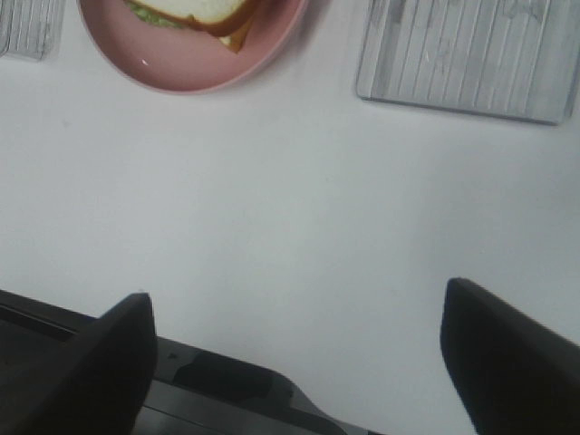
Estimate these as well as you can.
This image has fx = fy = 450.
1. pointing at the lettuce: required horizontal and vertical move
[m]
0.109 m to the left and 0.080 m up.
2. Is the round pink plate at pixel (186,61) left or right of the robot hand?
Left.
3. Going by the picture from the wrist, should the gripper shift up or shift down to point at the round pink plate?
Up.
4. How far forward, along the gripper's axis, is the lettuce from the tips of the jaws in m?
~0.297 m.
